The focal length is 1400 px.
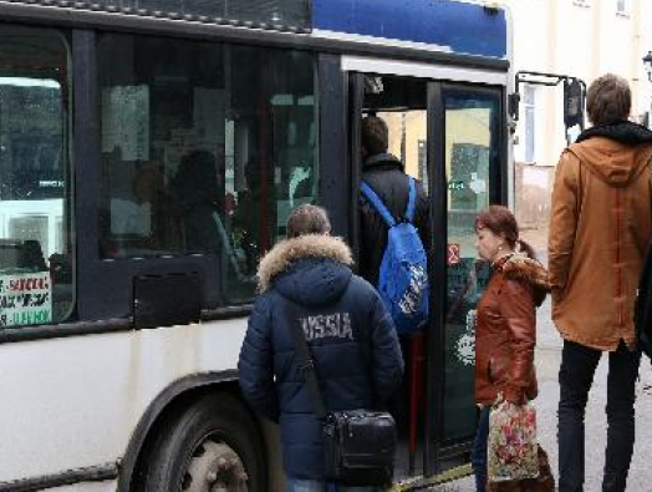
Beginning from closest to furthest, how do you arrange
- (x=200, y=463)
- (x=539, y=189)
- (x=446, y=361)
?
(x=200, y=463) < (x=446, y=361) < (x=539, y=189)

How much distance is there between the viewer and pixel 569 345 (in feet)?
19.9

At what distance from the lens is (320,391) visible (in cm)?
491

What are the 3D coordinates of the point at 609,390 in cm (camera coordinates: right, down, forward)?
(124, 63, 614)

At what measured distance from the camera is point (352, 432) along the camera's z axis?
4.84 m

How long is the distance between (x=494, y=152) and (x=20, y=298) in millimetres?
3425

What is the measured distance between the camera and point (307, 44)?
21.3ft

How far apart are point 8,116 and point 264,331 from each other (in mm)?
1247

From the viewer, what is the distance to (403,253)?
21.7 ft

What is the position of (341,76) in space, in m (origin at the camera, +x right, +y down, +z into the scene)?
(0.07, -0.80, 6.67)

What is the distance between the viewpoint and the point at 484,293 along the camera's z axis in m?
6.14

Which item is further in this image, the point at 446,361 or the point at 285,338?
the point at 446,361

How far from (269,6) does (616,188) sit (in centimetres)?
173

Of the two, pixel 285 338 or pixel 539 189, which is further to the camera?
pixel 539 189

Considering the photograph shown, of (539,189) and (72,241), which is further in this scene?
(539,189)

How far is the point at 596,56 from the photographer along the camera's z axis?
36830 millimetres

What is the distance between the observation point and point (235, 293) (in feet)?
19.8

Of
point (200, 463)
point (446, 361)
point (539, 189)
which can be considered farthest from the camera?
point (539, 189)

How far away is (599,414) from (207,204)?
5904 millimetres

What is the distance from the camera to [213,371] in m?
5.86

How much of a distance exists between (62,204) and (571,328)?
221cm

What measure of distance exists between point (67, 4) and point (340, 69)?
167 cm

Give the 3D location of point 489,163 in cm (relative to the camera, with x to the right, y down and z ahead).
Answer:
(91, -46, 780)
